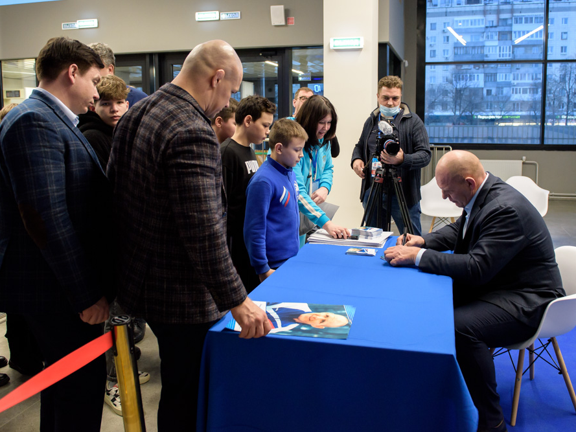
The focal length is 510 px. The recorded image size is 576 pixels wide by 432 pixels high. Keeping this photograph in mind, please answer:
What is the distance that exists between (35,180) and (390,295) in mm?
1094

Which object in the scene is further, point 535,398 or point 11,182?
point 535,398

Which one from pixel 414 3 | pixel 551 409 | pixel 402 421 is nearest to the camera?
pixel 402 421

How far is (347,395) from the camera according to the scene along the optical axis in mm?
1297

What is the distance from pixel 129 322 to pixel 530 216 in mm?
1501

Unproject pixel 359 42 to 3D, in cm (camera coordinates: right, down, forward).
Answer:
(79, -191, 559)

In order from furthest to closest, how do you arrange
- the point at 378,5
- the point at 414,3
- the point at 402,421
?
1. the point at 414,3
2. the point at 378,5
3. the point at 402,421

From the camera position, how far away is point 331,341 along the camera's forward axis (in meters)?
1.29

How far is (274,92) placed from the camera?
7403 mm

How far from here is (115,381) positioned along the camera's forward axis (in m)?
2.36

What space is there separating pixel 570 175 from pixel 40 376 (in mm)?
9338

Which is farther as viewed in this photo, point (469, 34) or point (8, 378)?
point (469, 34)

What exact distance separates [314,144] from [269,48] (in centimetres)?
479

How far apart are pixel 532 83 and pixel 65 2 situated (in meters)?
7.85

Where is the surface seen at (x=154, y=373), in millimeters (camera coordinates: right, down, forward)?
(-661, 780, 2530)

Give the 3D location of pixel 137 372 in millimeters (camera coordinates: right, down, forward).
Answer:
(-377, 392, 1279)

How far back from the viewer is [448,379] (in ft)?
3.98

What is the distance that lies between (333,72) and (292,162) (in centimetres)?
379

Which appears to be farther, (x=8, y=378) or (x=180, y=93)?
(x=8, y=378)

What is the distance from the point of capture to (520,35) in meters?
8.90

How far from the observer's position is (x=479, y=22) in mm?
9095

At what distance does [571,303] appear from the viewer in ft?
6.17

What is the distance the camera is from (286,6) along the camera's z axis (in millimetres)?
7044
